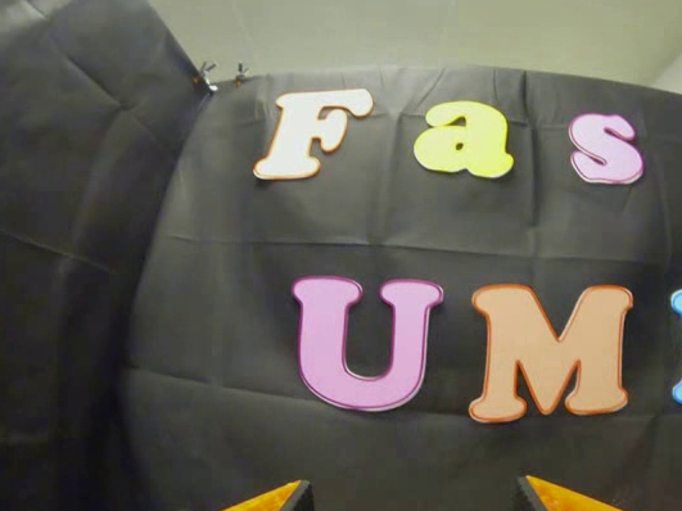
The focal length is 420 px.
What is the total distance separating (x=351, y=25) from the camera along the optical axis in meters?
1.970

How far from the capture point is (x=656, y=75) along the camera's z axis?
1.669 m

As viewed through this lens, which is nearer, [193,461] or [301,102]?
[193,461]

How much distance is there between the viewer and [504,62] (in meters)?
2.020

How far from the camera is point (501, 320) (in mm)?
706

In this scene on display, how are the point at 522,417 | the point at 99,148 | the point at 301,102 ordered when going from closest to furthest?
the point at 522,417 < the point at 99,148 < the point at 301,102

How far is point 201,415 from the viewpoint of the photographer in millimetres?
767

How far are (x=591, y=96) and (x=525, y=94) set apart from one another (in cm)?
17.6

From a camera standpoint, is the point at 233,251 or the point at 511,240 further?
the point at 233,251

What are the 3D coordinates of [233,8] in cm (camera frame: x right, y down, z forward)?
(-70.3, -161.6, 189.0)

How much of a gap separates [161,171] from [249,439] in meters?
0.782

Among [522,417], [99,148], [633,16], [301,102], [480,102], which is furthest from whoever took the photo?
[633,16]

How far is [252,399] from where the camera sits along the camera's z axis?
0.762 meters

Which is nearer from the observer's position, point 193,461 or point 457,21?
point 193,461

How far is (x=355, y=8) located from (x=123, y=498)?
248.0 cm

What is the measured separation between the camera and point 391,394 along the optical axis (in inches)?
28.16

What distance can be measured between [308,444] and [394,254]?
18.26 inches

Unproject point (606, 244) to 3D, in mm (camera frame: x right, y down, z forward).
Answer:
(529, -36, 693)

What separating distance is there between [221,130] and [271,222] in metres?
0.420

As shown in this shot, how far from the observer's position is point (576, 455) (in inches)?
23.07

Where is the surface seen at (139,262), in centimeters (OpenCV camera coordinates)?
(-51.0, 0.9, 93.6)

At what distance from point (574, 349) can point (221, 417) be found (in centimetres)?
72.2

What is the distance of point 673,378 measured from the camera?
56.5 cm
